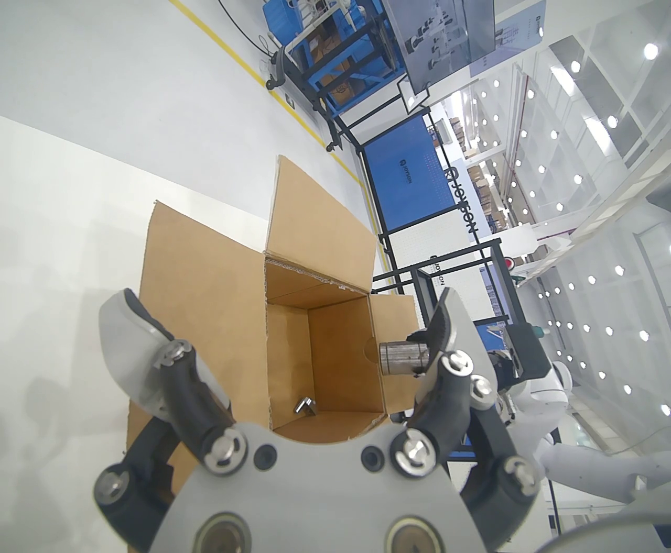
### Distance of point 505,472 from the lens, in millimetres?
Estimated at 61 millimetres.

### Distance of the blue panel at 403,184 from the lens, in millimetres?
Estimated at 3396 millimetres.

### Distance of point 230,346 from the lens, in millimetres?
Estimated at 194 millimetres.

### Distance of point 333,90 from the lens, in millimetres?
Estimated at 2874 millimetres.

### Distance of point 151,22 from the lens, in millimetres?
Estimated at 1173 millimetres.

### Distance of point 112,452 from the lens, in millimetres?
Estimated at 227 millimetres.

